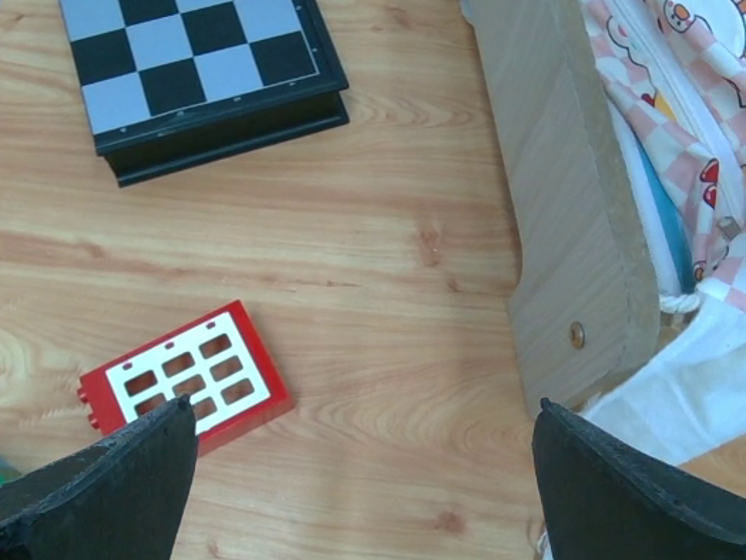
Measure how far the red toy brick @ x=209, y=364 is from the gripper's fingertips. That's about 0.201 metres.
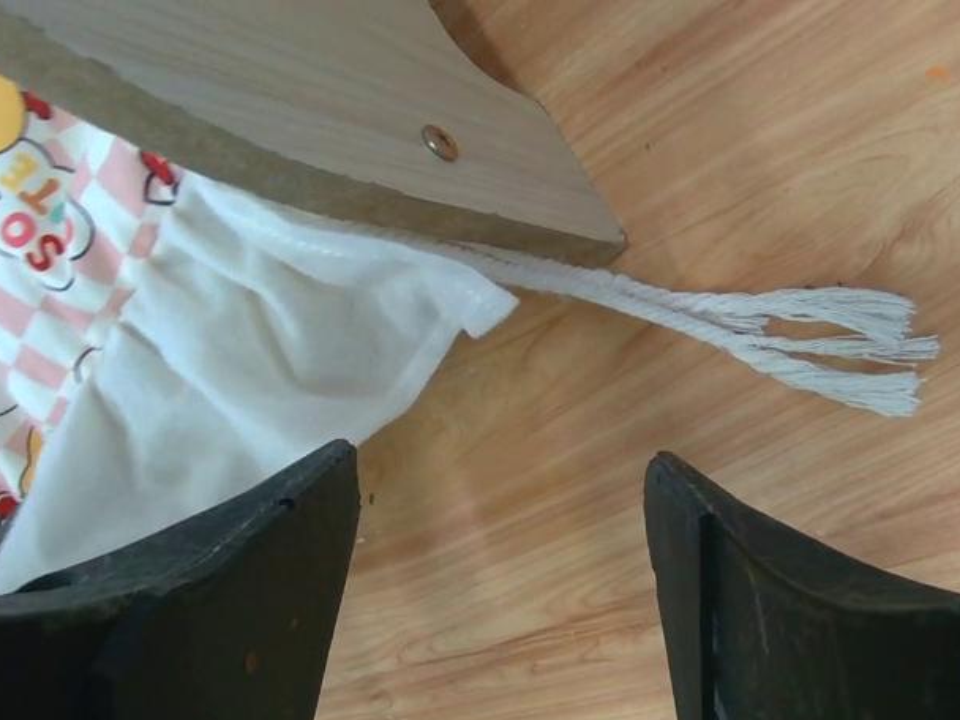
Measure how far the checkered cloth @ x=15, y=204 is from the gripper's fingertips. That's about 0.166 metres.
